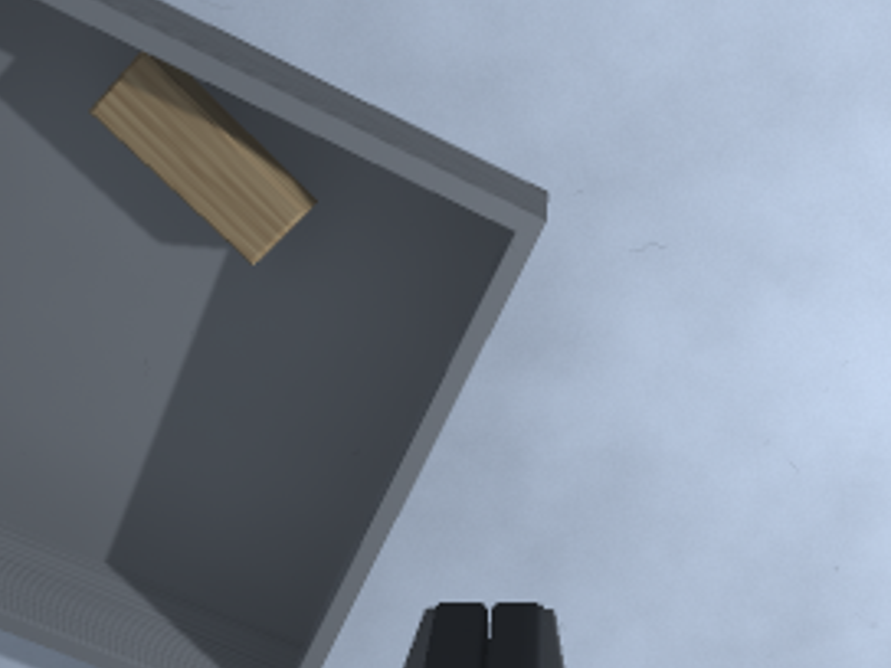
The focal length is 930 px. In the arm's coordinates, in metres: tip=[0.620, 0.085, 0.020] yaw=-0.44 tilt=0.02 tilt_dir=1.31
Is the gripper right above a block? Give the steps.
Block: pixel (201, 155)
Where the gripper would land: (513, 428)
Offset right in the picture ≈ -0.068 m
Offset up in the picture ≈ 0.073 m
Picture right, in the arm's axes = (cos(yaw), sin(yaw)) = (cos(-0.44), sin(-0.44)) = (0.905, -0.426)
Picture up, in the arm's axes = (-sin(yaw), cos(yaw)) = (0.426, 0.905)
Move = offset right * picture right + offset up * picture up = -0.068 * (0.905, -0.426) + 0.073 * (0.426, 0.905) = (-0.030, 0.095) m
Goal = tip + move = (0.620, 0.085) + (-0.030, 0.095) = (0.590, 0.180) m
Distance to move = sqrt((-0.030)^2 + 0.095^2) = 0.100 m
Lined up (within 0.02 m)? 0.100 >= 0.02, so no
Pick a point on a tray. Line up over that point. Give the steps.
Tray: pixel (73, 315)
Where the gripper would land: (513, 428)
Offset right in the picture ≈ -0.108 m
Offset up in the picture ≈ 0.031 m
Picture right, in the arm's axes = (cos(yaw), sin(yaw)) = (cos(-0.44), sin(-0.44)) = (0.905, -0.426)
Picture up, in the arm's axes = (-sin(yaw), cos(yaw)) = (0.426, 0.905)
Move = offset right * picture right + offset up * picture up = -0.108 * (0.905, -0.426) + 0.031 * (0.426, 0.905) = (-0.085, 0.074) m
Goal = tip + move = (0.620, 0.085) + (-0.085, 0.074) = (0.535, 0.159) m
Distance to move = sqrt((-0.085)^2 + 0.074^2) = 0.113 m
Lined up to begin with (within 0.02 m)? 0.113 >= 0.02, so no
